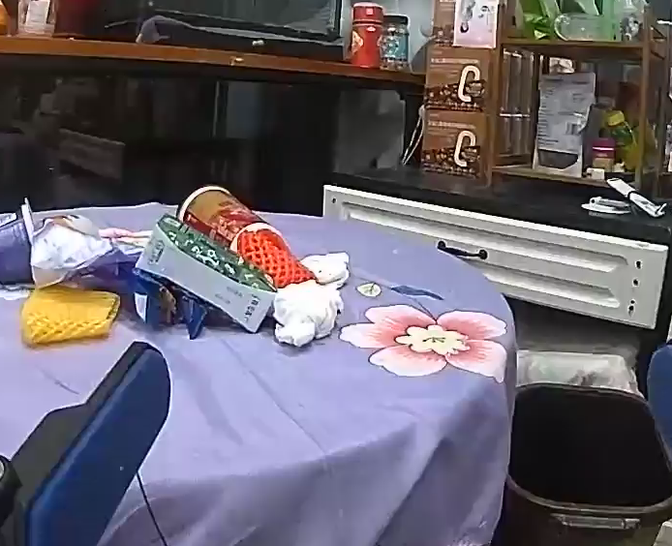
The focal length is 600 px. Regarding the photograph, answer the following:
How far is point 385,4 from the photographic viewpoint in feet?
5.47

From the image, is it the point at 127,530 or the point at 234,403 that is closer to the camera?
the point at 127,530

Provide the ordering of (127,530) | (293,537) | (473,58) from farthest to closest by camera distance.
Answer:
(473,58) > (293,537) > (127,530)

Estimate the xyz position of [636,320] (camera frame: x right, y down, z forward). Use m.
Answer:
(0.512, 0.097, 0.935)

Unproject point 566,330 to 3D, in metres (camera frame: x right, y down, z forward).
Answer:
(0.461, 0.127, 1.141)

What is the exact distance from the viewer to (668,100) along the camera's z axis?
1088mm

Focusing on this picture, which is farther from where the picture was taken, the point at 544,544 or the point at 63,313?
the point at 544,544

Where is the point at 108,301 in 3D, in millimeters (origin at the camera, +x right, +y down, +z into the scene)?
(-206, 31, 514)

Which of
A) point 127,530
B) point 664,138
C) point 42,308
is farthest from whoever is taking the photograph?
point 664,138

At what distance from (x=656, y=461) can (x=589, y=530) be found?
0.19 meters

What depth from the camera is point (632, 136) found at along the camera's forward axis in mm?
1147

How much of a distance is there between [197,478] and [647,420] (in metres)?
0.63

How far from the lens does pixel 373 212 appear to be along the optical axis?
129.9cm

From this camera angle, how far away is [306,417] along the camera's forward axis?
15.47 inches

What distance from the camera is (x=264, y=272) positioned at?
0.55m

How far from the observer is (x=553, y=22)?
1141 millimetres

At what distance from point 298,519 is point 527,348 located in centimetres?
94.1

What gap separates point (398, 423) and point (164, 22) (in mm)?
964

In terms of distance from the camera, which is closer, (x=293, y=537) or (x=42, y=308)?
(x=293, y=537)

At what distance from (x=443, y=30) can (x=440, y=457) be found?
124.2cm

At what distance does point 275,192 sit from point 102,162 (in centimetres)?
75.9

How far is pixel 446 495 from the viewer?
409 mm

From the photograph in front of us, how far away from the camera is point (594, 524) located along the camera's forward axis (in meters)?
0.51
